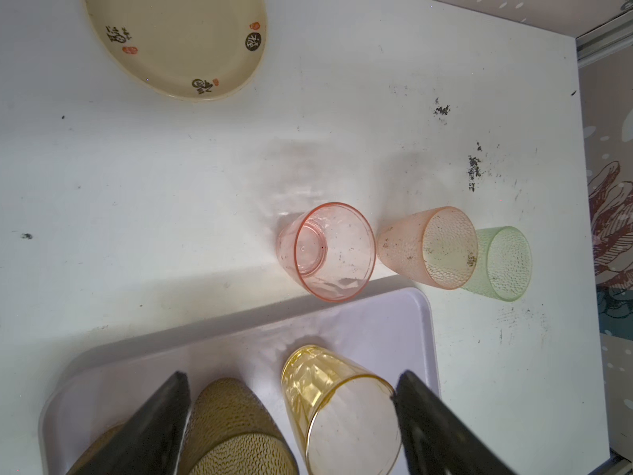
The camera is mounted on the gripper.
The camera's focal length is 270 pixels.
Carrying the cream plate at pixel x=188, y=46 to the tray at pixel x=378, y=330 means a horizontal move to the right in the frame.
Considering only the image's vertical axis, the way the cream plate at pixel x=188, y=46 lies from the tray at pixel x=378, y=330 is up.
